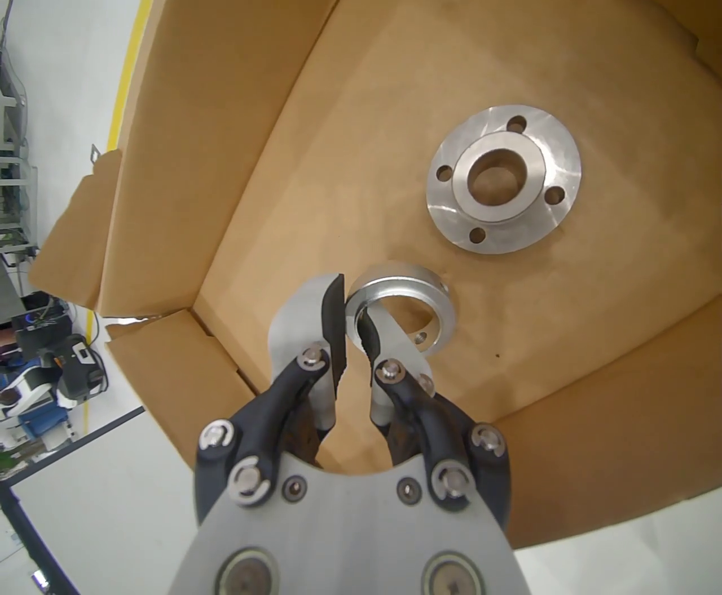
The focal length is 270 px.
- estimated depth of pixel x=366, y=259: 147 mm.
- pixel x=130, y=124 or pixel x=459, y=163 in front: Pixel x=459, y=163.
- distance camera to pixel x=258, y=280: 192 mm.
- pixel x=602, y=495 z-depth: 73 mm.
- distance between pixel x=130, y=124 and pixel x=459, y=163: 151 mm.
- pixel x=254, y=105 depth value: 140 mm.
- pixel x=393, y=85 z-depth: 119 mm.
